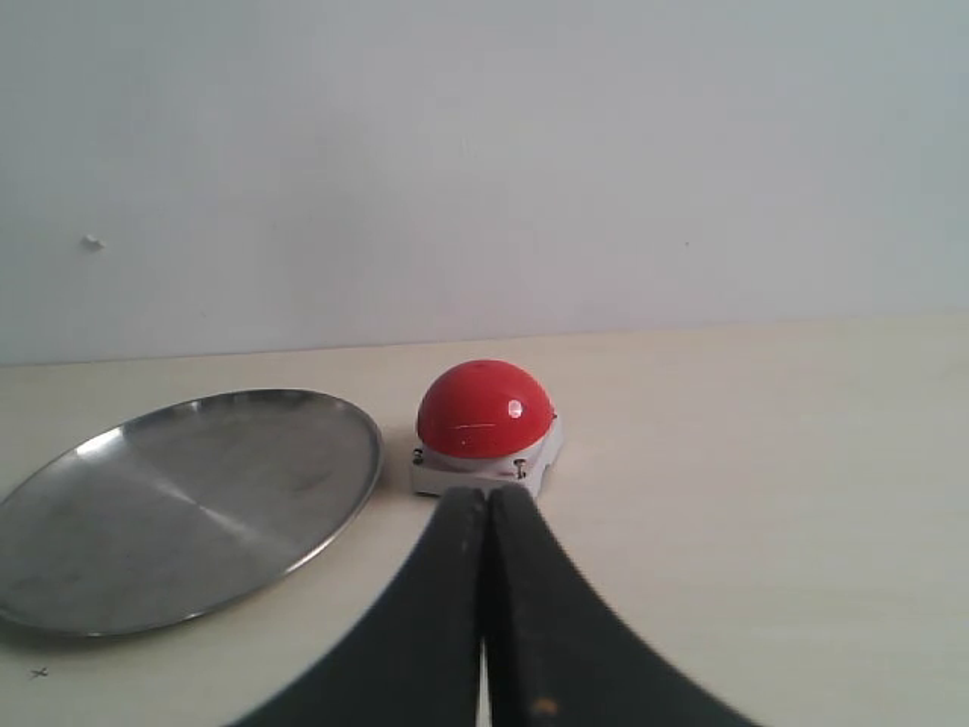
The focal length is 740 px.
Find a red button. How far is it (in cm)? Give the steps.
Location: (485, 411)
Edge pixels: (415, 427), (562, 427)
Span in the image = 562 − 415 = 147 px
Real span ≈ 9.8 cm
Depth = focal length × real span ÷ span in the image = 740 × 9.8 ÷ 147 = 49.3 cm
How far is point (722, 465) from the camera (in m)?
0.488
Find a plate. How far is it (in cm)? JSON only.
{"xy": [91, 530], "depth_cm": 49.1}
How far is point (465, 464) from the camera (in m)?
0.465
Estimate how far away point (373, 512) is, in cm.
48.0
